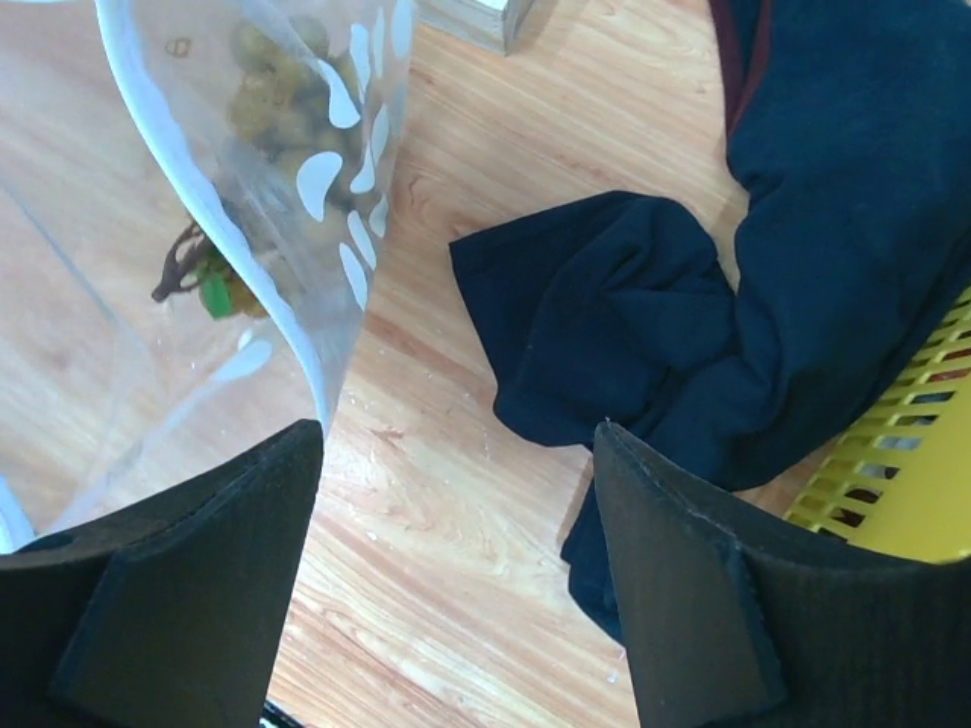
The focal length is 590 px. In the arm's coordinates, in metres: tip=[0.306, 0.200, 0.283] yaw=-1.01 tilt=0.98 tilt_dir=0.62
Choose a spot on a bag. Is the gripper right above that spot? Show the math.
Bag: at (146, 364)
Going straight down, the gripper lands at: (501, 431)
Offset right in the image ~ -0.268 m
Offset up in the image ~ 0.048 m
Image right, in the arm's axes = (cos(yaw), sin(yaw)) = (cos(-1.01), sin(-1.01)) = (0.532, -0.847)
Image up, in the arm's axes = (-sin(yaw), cos(yaw)) = (0.847, 0.532)
Move = offset right * image right + offset up * image up = -0.268 * (0.532, -0.847) + 0.048 * (0.847, 0.532) = (-0.102, 0.253) m
Goal = tip + move = (0.306, 0.200) + (-0.102, 0.253) = (0.204, 0.453) m
Length of the move = sqrt((-0.102)**2 + 0.253**2) = 0.273 m
Lined up (within 0.02 m)? 0.273 >= 0.02, so no
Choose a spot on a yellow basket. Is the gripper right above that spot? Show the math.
Yellow basket: at (891, 489)
Going straight down, the gripper lands at: (501, 431)
Offset right in the image ~ 0.194 m
Offset up in the image ~ -0.026 m
Image right, in the arm's axes = (cos(yaw), sin(yaw)) = (cos(-1.01), sin(-1.01)) = (0.532, -0.847)
Image up, in the arm's axes = (-sin(yaw), cos(yaw)) = (0.847, 0.532)
Move = offset right * image right + offset up * image up = 0.194 * (0.532, -0.847) + (-0.026) * (0.847, 0.532) = (0.081, -0.178) m
Goal = tip + move = (0.306, 0.200) + (0.081, -0.178) = (0.387, 0.022) m
Length of the move = sqrt(0.081**2 + (-0.178)**2) = 0.196 m
Lined up (within 0.02 m)? 0.196 >= 0.02, so no
